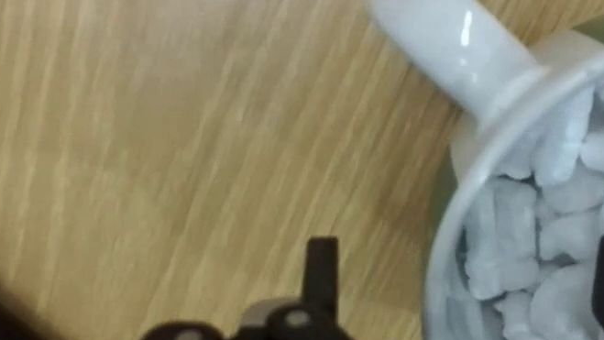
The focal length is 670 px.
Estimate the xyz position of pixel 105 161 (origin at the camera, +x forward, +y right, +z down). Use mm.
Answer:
(231, -66, -3)

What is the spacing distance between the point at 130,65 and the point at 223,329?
0.097 meters

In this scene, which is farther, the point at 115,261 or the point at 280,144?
the point at 115,261

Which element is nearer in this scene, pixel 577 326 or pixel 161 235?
pixel 577 326

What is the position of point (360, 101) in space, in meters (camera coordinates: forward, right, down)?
(0.212, 0.019, -0.022)

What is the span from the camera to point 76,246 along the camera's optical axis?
0.796 ft

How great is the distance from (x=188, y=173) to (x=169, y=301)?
0.162ft

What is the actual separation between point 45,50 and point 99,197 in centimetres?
5.1

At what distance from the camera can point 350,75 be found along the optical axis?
8.27 inches

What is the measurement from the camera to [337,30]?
0.207 m

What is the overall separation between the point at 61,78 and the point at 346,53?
0.094m

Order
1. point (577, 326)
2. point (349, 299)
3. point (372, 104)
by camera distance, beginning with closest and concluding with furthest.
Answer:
point (577, 326), point (372, 104), point (349, 299)

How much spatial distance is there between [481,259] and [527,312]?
0.021 metres

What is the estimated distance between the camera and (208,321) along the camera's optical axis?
243 millimetres

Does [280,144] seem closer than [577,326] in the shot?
No

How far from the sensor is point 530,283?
0.182 metres

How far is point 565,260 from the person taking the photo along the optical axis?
0.599ft

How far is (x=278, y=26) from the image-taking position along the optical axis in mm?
210

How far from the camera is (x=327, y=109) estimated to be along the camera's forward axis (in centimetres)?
21.4

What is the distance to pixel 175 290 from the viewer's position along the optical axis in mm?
242

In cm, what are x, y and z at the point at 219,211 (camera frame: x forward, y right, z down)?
(23.0, -2.8, 1.4)

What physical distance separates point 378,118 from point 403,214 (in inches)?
1.31

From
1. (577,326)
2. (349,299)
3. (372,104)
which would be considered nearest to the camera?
(577,326)
